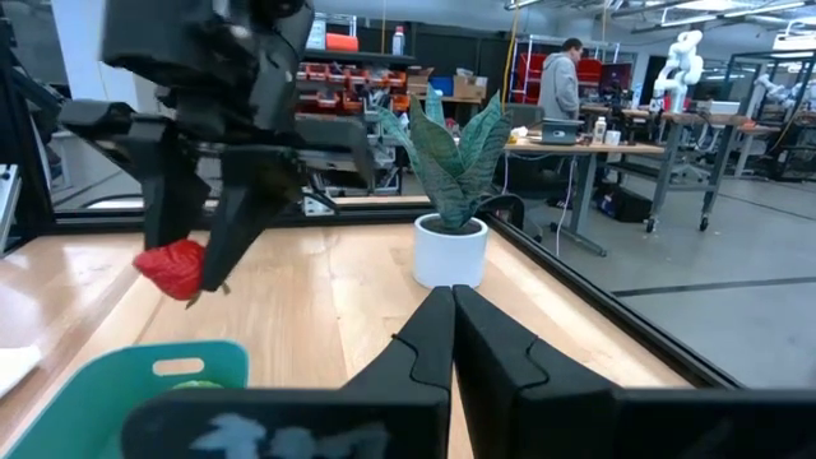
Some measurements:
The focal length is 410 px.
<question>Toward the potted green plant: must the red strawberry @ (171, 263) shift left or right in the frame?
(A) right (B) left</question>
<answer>A</answer>
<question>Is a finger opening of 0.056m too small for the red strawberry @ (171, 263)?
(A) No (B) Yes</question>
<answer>A</answer>
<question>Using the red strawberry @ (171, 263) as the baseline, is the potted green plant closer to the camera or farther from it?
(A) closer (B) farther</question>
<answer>B</answer>
